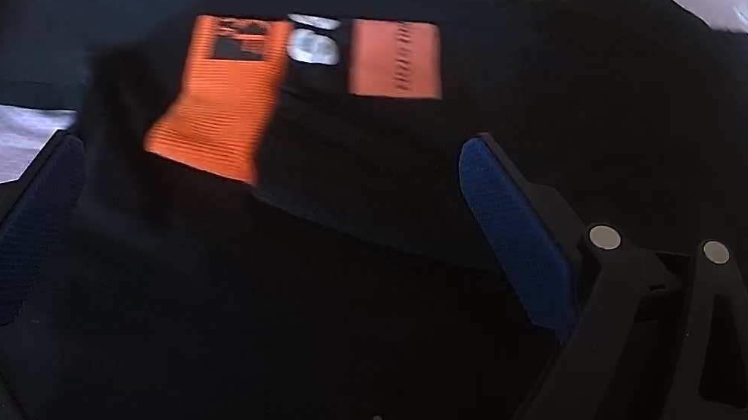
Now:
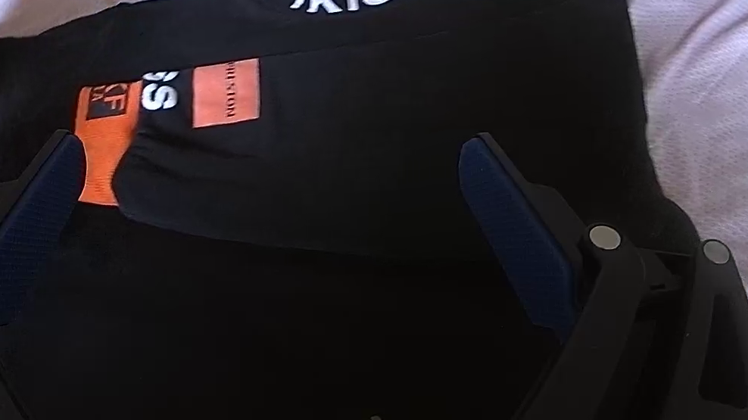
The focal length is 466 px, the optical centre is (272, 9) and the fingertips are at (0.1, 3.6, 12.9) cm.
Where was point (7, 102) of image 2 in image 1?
[90, 17]
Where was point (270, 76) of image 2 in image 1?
[450, 49]
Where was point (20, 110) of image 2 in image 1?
[108, 30]
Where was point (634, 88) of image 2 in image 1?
out of view
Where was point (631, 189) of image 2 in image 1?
out of view
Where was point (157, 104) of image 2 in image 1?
[313, 56]
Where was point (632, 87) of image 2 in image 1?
out of view
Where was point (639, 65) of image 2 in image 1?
out of view
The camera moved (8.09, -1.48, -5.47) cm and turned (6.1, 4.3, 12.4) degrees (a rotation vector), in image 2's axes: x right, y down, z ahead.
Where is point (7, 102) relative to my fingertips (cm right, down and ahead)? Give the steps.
Same point in image 1: (90, 17)
Lens distortion: too large to triangulate
Estimated depth ≈ 30.0 cm
Right of the camera ≈ -19.7 cm
Down from the camera ≈ 6.9 cm
Offset = (right, down, depth) − fingertips = (-19.7, 6.9, 30.0) − (0.1, 3.6, 12.9) = (-19.8, 3.3, 17.1) cm
Between the fingers? no
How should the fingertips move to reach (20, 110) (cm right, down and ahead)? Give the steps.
Same point in image 1: (108, 30)
Lens distortion: too large to triangulate
Estimated depth ≈ 29.4 cm
Right of the camera ≈ -18.2 cm
Down from the camera ≈ 7.3 cm
Offset = (right, down, depth) − fingertips = (-18.2, 7.3, 29.4) − (0.1, 3.6, 12.9) = (-18.3, 3.7, 16.5) cm
Between the fingers? no
